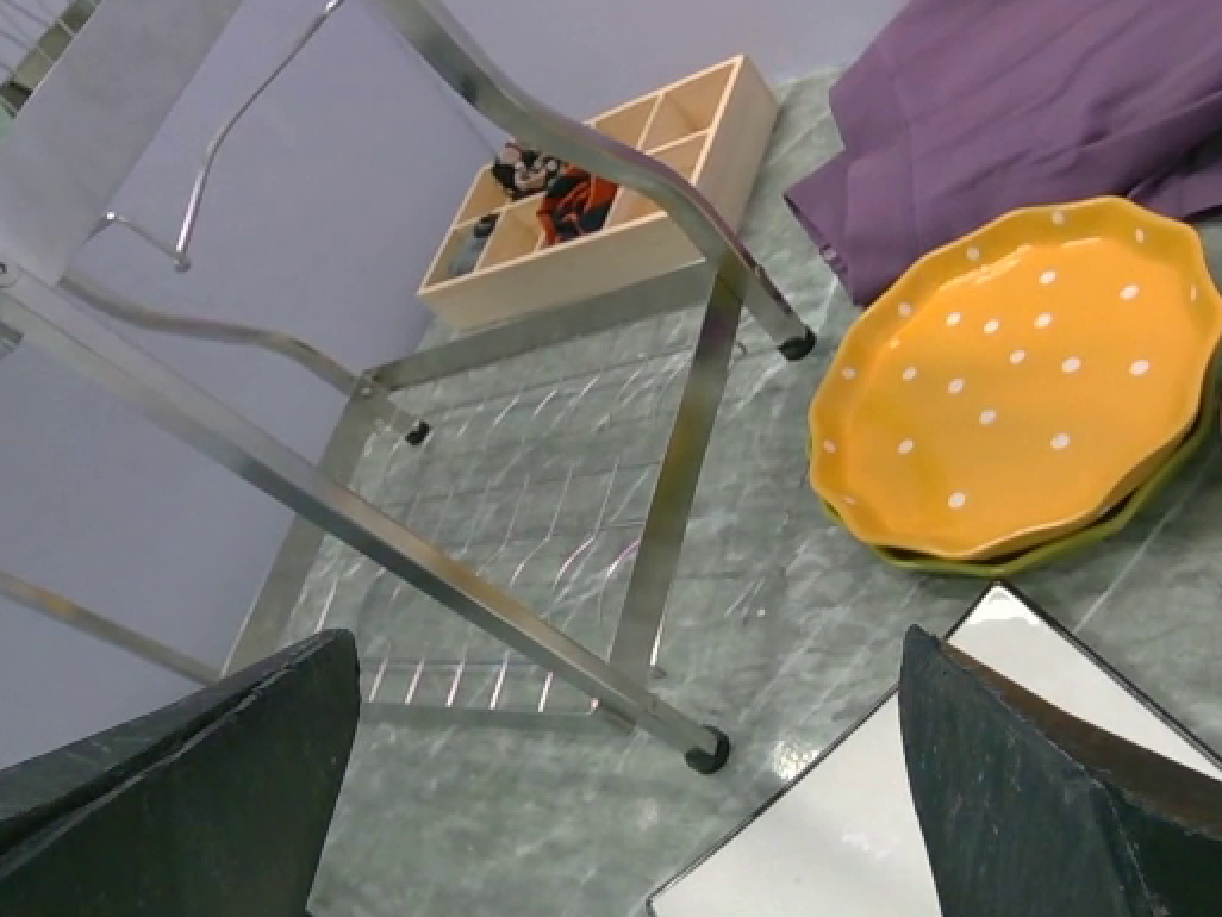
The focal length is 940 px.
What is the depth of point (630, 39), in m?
0.80
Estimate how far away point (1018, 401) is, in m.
0.43
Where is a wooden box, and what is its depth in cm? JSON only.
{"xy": [720, 101], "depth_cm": 68.0}
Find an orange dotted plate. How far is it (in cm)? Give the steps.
Pixel: (1015, 384)
Endpoints: (812, 486), (1213, 285)
Size in the image = sqrt((1213 - 812)^2 + (486 - 285)^2) = 449 px
Physical size ≈ 19.1 cm
Depth = focal length * physical size / size in the image = 940 * 19.1 / 449 = 40.0 cm
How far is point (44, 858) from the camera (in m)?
0.07
